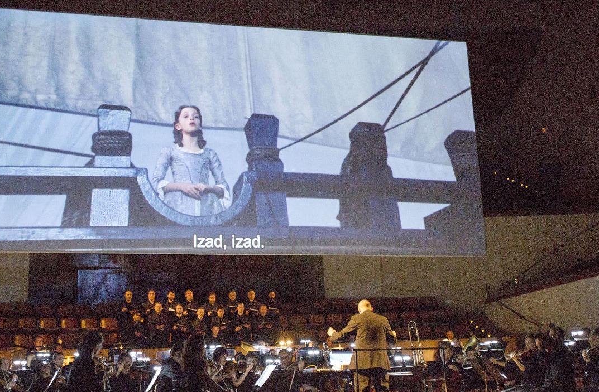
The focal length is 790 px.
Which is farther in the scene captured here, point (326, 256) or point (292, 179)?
point (326, 256)

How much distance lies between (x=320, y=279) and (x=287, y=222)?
845 cm

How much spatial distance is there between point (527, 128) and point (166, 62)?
10849 mm

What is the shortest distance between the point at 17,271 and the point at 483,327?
30.5 feet

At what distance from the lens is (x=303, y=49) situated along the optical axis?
10047 mm

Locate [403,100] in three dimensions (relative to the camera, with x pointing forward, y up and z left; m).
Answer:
(10.18, 1.23, -1.33)

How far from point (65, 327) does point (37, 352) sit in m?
4.27

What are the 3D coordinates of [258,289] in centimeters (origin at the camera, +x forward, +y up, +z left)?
(1887, -222, 99)

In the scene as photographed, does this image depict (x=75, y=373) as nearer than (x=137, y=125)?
Yes

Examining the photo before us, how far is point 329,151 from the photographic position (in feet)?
31.6

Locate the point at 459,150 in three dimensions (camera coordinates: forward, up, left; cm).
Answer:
(1014, 58, -203)

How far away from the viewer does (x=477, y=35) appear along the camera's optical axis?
628 inches

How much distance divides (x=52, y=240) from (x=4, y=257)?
7.54m

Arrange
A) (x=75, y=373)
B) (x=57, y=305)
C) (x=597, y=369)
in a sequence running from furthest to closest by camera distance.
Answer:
(x=57, y=305) → (x=597, y=369) → (x=75, y=373)

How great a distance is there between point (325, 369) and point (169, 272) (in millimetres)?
10152

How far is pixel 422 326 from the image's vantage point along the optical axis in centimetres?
1548

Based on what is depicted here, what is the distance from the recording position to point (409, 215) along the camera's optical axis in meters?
9.53

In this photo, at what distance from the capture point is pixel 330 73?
10059 millimetres

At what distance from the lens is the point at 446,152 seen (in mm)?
10070

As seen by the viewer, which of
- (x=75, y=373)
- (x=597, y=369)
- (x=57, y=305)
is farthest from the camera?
(x=57, y=305)

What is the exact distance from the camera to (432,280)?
1702 cm

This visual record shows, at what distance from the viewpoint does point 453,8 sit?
51.6 ft
